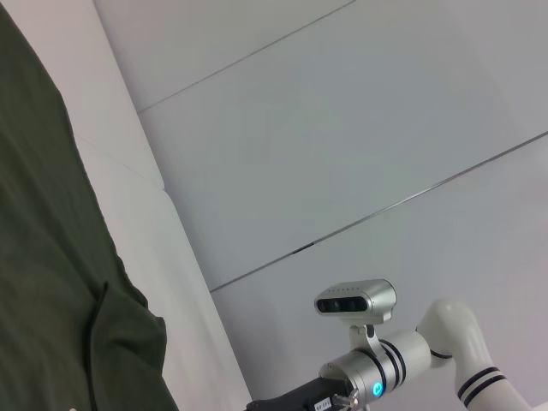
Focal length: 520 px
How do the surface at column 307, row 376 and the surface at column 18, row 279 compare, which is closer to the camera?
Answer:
The surface at column 18, row 279 sits closer.
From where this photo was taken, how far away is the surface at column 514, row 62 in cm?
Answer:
Somewhere near 89.6cm.
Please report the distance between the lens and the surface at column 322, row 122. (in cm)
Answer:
It's about 95.1cm away.
